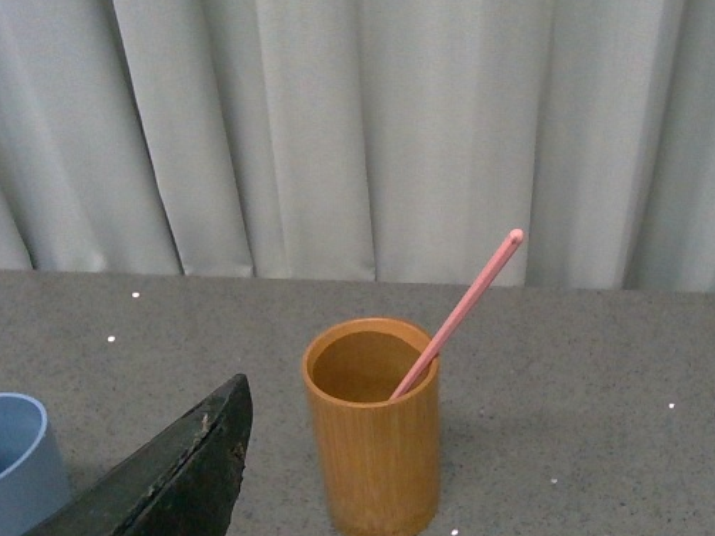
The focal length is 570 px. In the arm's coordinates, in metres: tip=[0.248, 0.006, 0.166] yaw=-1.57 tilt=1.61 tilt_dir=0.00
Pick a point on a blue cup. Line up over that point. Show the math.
Blue cup: pixel (20, 484)
Spot straight below the gripper: below the image
Error right in the image ~ -0.237 m
Error up in the image ~ 0.137 m
Image right, in the arm's axes = (cos(yaw), sin(yaw)) = (cos(-1.57), sin(-1.57)) = (0.001, -1.000)
Image up, in the arm's axes = (-sin(yaw), cos(yaw)) = (1.000, 0.001)
Move = error right * image right + error up * image up = -0.237 * (0.001, -1.000) + 0.137 * (1.000, 0.001) = (0.137, 0.237) m
Target = tip + move = (0.248, 0.006) + (0.137, 0.237) = (0.385, 0.243) m
Length of the move = sqrt(0.137**2 + 0.237**2) = 0.274 m
Lined up already (within 0.02 m)? 0.274 >= 0.02, so no
